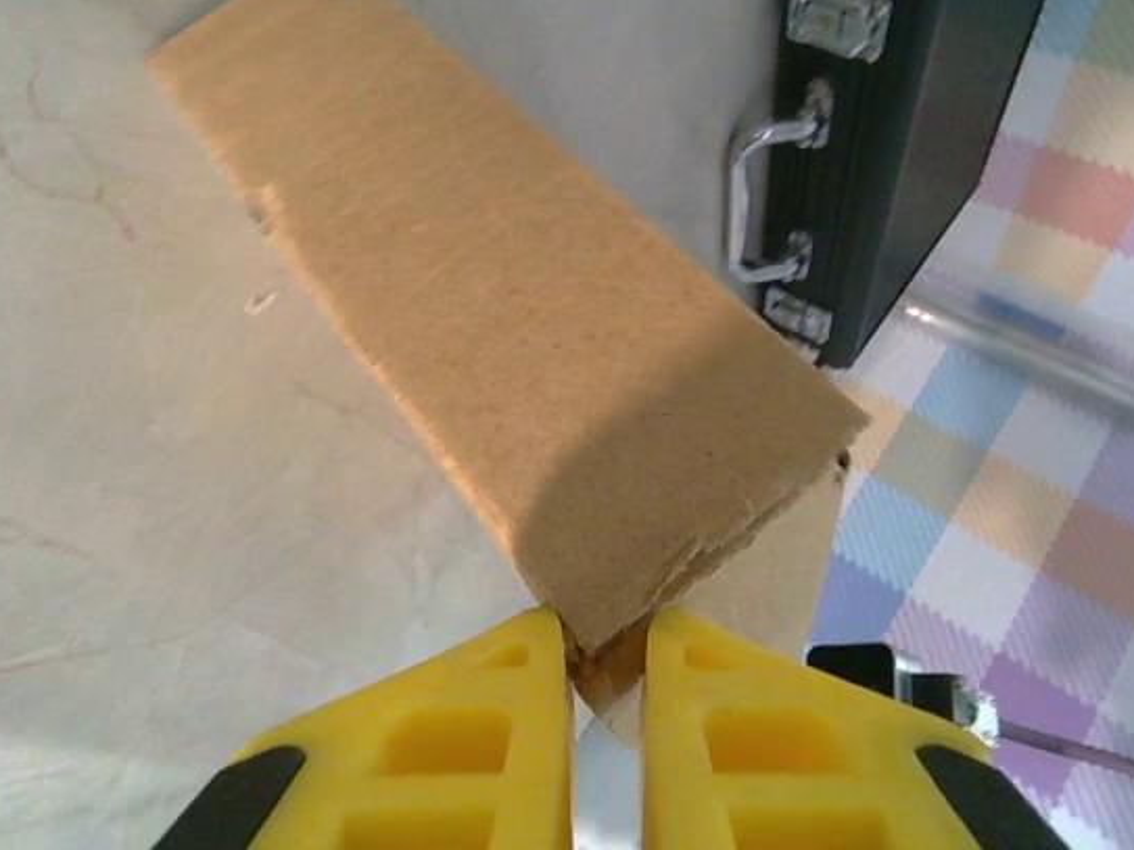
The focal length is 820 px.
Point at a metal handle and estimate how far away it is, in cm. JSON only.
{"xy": [809, 130], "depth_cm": 36.1}
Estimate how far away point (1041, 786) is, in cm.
67.7
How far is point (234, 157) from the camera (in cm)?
12.6
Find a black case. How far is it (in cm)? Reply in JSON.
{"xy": [915, 34], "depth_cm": 31.3}
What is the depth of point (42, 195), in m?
0.15
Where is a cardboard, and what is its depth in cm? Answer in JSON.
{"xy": [619, 416], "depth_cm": 9.6}
